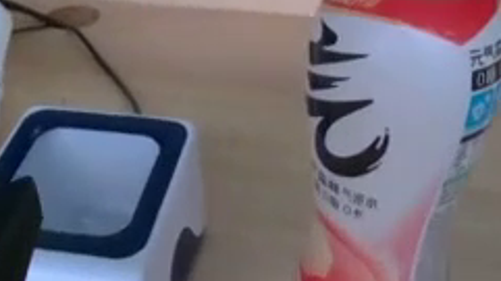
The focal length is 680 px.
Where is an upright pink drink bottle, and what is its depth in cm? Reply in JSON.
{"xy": [406, 121], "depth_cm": 20.8}
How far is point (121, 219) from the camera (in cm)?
30.0
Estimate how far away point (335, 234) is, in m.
0.26
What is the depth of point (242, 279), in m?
0.35
